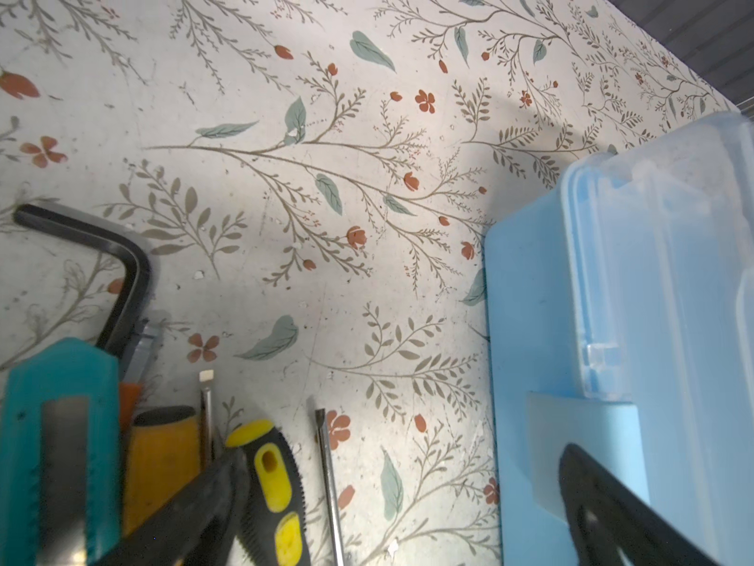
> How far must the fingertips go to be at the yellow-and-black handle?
around 6.7 centimeters
